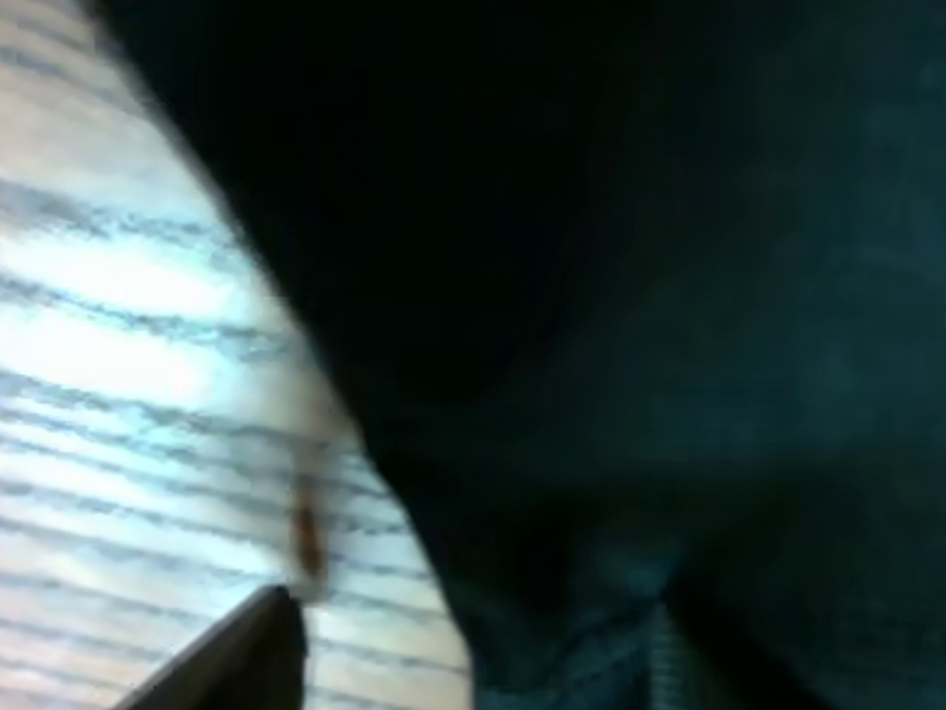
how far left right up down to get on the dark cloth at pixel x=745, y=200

Right by 26 millimetres, then up by 52 millimetres.

